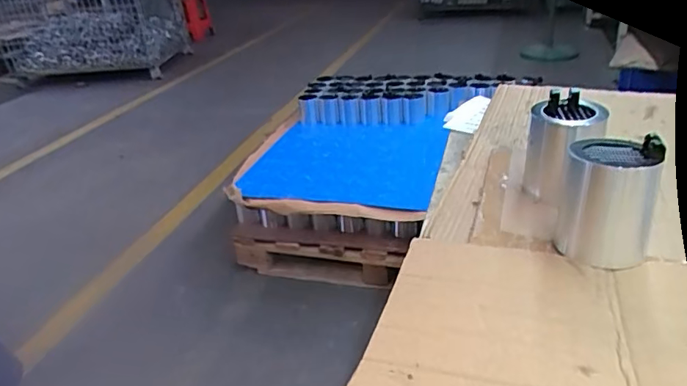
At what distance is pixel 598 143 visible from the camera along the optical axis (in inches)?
21.61

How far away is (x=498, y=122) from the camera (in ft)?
2.939

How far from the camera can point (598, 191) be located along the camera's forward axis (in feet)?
1.701

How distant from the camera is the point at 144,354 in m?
1.641

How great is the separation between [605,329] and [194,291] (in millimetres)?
1552

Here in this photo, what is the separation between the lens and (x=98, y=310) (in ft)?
5.920

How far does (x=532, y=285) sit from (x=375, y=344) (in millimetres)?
174

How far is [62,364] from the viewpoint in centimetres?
158.4

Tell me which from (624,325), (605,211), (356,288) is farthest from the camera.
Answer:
(356,288)

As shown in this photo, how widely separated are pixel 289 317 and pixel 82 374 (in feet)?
2.098

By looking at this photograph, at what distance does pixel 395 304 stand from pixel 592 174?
0.232 metres

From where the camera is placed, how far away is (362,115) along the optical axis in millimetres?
2236

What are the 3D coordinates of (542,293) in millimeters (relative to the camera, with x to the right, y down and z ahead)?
(191, 96, 502)

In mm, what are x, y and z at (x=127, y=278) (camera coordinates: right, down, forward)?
(-772, 305, 1867)

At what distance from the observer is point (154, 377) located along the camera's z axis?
1.582m

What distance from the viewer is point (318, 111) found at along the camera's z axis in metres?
2.314

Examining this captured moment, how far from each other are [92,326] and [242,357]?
20.79 inches

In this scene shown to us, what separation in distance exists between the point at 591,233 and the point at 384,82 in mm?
1856

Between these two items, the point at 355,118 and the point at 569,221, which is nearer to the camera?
the point at 569,221

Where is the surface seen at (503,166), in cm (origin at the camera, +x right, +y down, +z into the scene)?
(22.8, -3.8, 74.8)

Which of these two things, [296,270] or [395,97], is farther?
[395,97]

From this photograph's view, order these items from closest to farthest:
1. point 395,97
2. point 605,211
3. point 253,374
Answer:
point 605,211, point 253,374, point 395,97

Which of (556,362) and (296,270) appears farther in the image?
(296,270)
